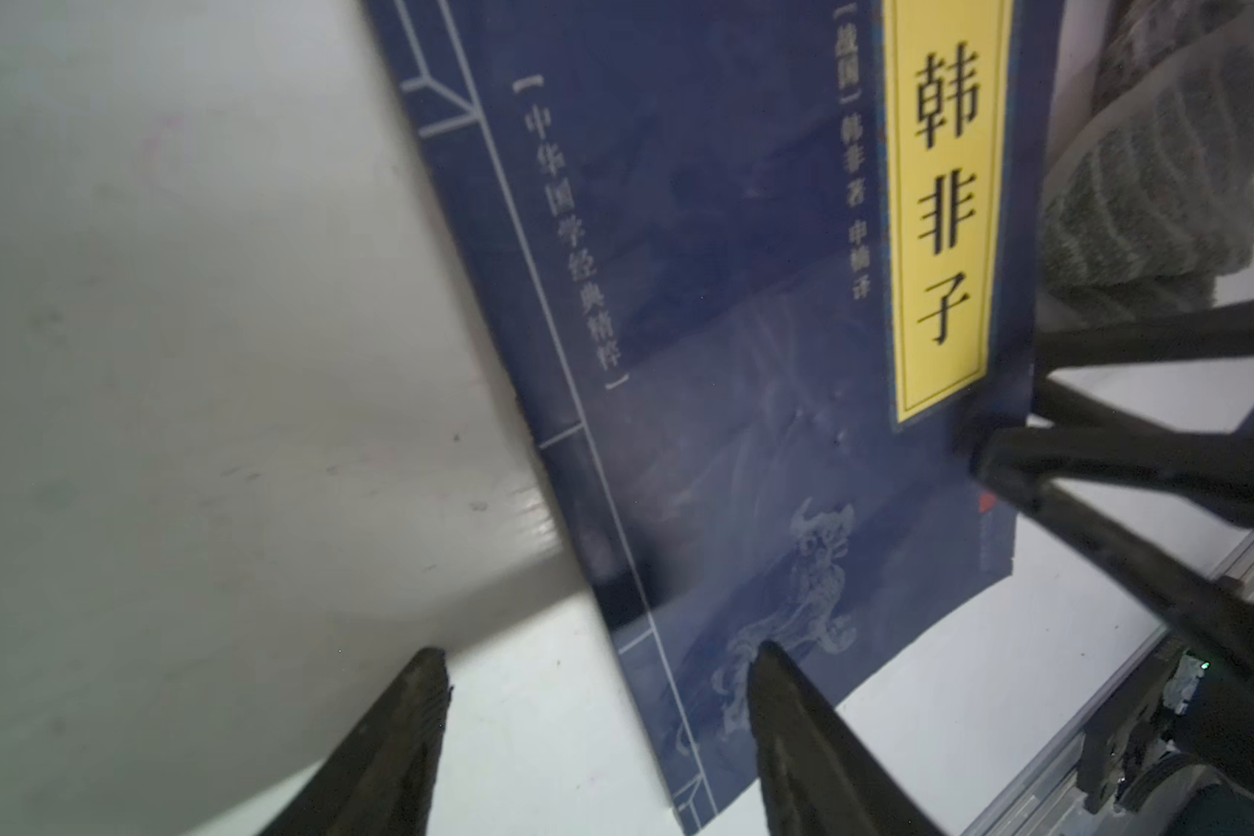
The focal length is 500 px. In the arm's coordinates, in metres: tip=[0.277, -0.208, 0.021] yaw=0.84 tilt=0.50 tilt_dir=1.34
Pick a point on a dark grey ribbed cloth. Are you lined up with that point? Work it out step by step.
Dark grey ribbed cloth: at (1165, 181)
Spot straight below the gripper: (571, 617)
Offset right in the picture ~ 0.189 m
Offset up in the picture ~ 0.093 m
Picture right, in the arm's axes = (cos(yaw), sin(yaw)) = (cos(0.84), sin(0.84)) = (0.667, 0.745)
Picture up, in the arm's axes = (-sin(yaw), cos(yaw)) = (-0.745, 0.667)
Move = offset right * picture right + offset up * picture up = 0.189 * (0.667, 0.745) + 0.093 * (-0.745, 0.667) = (0.057, 0.203) m
New position = tip + move = (0.277, -0.208) + (0.057, 0.203) = (0.334, -0.005) m
Distance to move = sqrt(0.057**2 + 0.203**2) = 0.211 m
Lined up (within 0.02 m)? 0.211 >= 0.02, so no
